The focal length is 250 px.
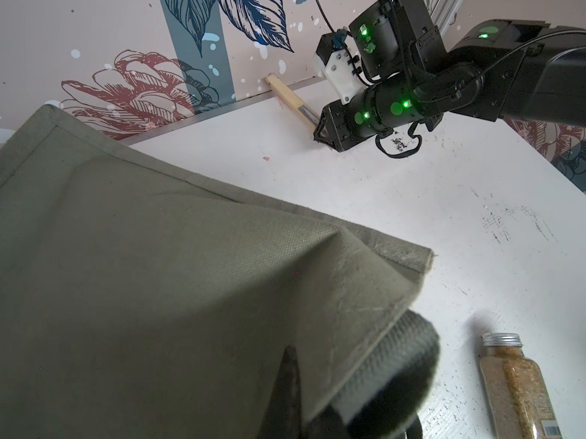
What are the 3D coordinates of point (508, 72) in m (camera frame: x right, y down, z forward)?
(0.175, -0.112, 0.199)

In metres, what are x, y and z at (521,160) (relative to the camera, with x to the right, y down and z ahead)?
(0.488, -0.118, 0.525)

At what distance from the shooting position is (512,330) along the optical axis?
1.226 feet

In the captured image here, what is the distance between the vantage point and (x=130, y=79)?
406 mm

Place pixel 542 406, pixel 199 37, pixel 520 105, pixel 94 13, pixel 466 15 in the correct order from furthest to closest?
pixel 466 15 > pixel 199 37 > pixel 94 13 > pixel 542 406 > pixel 520 105

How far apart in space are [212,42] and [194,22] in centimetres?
3.9

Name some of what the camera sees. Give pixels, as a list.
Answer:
- olive-grey tote bag (135, 266)

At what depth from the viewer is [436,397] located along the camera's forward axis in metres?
0.328

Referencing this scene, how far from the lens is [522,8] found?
19.92 inches

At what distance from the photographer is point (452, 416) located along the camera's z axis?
0.322 meters

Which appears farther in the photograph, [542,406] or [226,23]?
[226,23]

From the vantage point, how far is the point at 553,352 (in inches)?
14.42

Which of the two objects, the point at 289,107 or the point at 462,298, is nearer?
the point at 462,298

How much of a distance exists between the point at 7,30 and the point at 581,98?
57.7 centimetres

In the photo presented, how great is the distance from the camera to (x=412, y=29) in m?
0.237

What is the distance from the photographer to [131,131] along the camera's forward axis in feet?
1.539

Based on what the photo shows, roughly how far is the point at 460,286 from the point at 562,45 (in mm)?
311

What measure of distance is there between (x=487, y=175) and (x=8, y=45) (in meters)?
0.767
